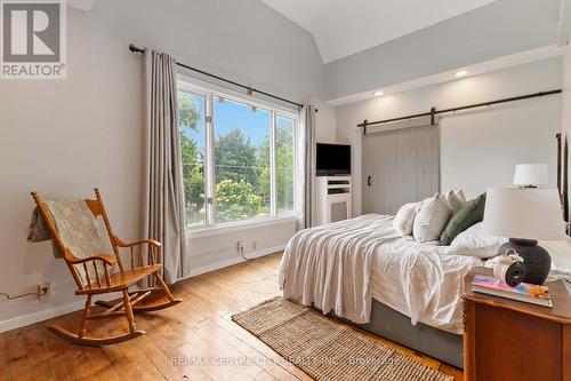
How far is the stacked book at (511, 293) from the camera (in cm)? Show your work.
Edges: (472, 281), (551, 298)
Real size: about 32.7 cm
Size in the image = sqrt((551 - 472)^2 + (298 - 281)^2) = 81 px
Focal length: about 260 px
Distance = focal length * real size / size in the image = 260 * 32.7 / 81 = 105.0 cm
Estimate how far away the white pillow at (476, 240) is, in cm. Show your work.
Edges: (452, 240), (507, 240)
Real size: about 34.4 cm
Size in the image = 507 - 452 = 55 px
Distance = focal length * real size / size in the image = 260 * 34.4 / 55 = 162.6 cm
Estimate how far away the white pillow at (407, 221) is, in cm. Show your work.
Edges: (413, 202), (402, 235)
Real size: about 31.6 cm
Size in the image = sqrt((413 - 402)^2 + (235 - 202)^2) = 35 px
Distance = focal length * real size / size in the image = 260 * 31.6 / 35 = 234.7 cm
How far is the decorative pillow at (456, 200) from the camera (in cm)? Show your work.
Edges: (450, 190), (459, 209)
Real size: about 18.4 cm
Size in the image = sqrt((459 - 450)^2 + (209 - 190)^2) = 21 px
Distance = focal length * real size / size in the image = 260 * 18.4 / 21 = 227.8 cm
